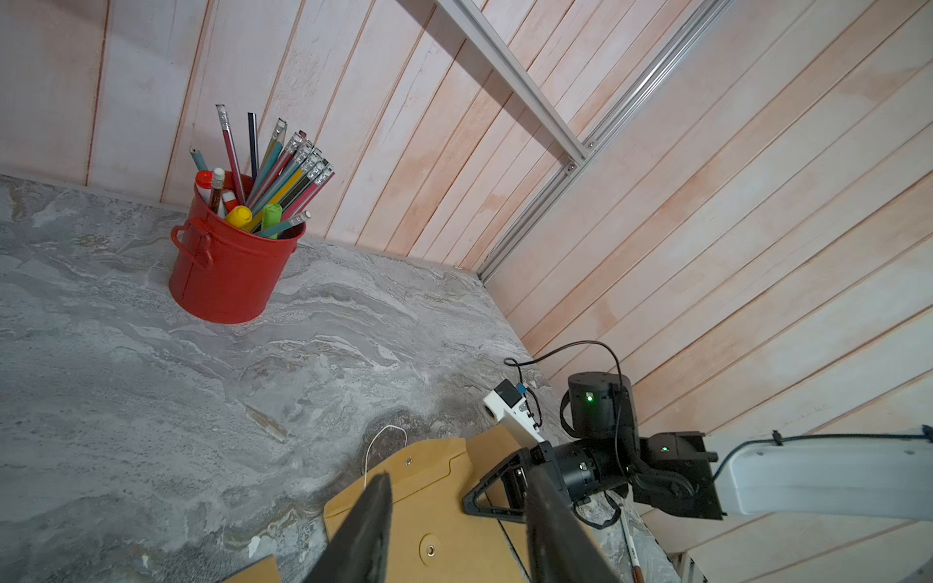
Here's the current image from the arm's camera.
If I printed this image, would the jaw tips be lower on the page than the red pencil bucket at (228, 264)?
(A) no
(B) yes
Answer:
B
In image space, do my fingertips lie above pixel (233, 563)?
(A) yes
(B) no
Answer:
A
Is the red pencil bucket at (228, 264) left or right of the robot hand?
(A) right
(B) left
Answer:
B
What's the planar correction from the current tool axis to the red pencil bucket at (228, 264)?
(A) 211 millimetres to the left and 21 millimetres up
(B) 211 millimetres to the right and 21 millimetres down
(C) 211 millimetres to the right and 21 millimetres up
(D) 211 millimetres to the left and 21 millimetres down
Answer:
D
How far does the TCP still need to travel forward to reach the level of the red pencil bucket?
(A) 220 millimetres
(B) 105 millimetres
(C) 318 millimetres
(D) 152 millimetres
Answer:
A
